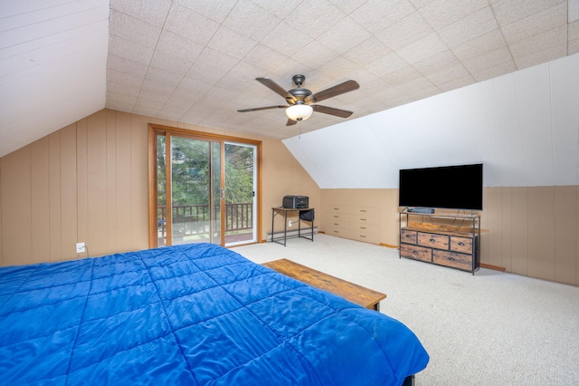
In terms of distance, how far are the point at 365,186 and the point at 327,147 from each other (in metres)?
1.20

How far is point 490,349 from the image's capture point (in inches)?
70.4

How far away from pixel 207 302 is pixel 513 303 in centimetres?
306

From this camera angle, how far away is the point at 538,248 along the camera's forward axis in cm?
323

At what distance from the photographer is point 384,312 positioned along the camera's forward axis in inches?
91.2

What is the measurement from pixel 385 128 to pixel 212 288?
356 centimetres

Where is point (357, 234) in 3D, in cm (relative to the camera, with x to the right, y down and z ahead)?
(153, 92, 546)

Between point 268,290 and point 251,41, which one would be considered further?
point 251,41

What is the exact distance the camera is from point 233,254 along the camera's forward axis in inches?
81.9

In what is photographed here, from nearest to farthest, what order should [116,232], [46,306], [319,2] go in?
[46,306] → [319,2] → [116,232]

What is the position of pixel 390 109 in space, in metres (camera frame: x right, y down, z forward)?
(1.46, -1.21, 3.54)

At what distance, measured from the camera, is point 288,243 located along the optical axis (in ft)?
17.2

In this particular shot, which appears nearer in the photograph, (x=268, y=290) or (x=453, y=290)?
(x=268, y=290)

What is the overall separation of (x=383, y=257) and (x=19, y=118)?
4.80 metres

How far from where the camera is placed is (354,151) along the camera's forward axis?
472 cm

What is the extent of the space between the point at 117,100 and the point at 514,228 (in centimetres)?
568

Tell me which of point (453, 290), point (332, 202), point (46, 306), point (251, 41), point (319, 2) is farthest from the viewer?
point (332, 202)

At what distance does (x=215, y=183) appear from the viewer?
454 cm

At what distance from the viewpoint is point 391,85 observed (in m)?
2.77

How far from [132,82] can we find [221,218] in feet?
8.53

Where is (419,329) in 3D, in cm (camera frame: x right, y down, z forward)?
(109, 114, 204)

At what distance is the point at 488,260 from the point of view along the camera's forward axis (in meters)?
3.66
